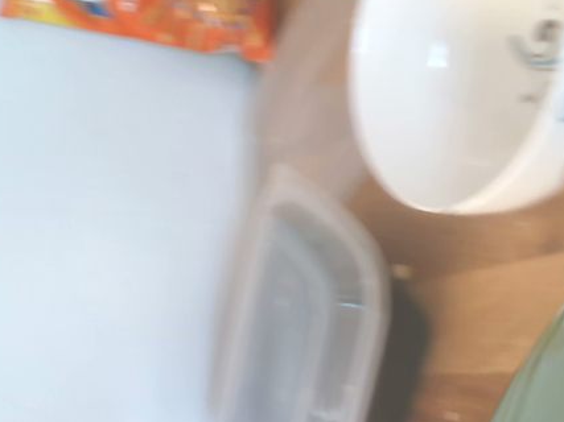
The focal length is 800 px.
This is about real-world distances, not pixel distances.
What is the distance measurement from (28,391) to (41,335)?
0.123 feet

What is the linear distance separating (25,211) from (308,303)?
9.70 inches

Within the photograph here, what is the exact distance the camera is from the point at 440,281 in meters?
0.42

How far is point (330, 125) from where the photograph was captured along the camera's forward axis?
1.726 ft

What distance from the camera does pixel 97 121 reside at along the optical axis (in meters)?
0.60

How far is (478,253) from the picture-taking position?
15.53 inches

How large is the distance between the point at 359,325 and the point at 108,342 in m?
0.25

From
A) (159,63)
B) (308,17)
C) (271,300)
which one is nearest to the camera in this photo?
(271,300)

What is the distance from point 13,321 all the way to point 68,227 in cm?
7.5

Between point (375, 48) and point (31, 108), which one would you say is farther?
point (31, 108)

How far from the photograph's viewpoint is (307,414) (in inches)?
16.56

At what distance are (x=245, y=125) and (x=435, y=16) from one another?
289mm

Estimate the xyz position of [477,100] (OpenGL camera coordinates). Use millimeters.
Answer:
(91, 51, -373)

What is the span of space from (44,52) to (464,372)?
1.256 ft

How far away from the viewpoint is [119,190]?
0.60 m

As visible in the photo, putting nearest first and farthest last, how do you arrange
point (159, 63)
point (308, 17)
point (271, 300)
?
point (271, 300) < point (308, 17) < point (159, 63)

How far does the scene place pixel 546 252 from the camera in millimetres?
355

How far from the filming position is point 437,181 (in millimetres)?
347

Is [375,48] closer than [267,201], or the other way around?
[375,48]

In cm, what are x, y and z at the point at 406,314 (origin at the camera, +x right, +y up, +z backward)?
(6.9, -5.8, -44.5)

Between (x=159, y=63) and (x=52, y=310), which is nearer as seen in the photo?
(x=52, y=310)

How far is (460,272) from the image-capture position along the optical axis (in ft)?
1.33

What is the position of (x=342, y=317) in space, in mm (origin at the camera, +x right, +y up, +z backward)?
(30, -53, -398)
